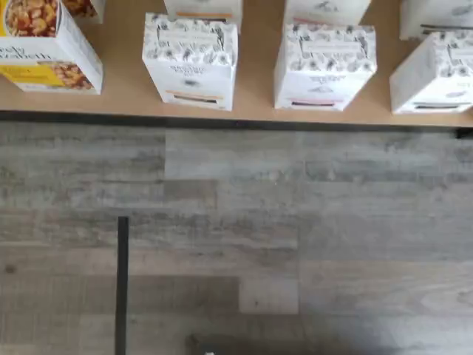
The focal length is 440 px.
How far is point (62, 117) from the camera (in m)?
0.808
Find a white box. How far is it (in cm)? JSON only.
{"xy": [189, 55], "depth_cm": 59.0}
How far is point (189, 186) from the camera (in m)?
0.824
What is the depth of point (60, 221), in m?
0.810
